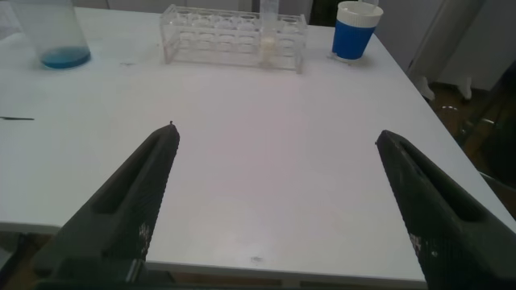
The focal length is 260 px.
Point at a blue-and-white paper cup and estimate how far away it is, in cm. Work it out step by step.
Location: (355, 25)
Edges: (335, 29), (371, 34)
Size in the image = sqrt((371 - 335)**2 + (34 - 29)**2) = 36 px
Actual size ~ 6.3 cm
Depth = focal length * actual size / size in the image = 260 * 6.3 / 36 = 45.5 cm
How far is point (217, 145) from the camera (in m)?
0.315
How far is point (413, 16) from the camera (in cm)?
134.5
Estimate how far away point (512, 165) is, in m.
1.202
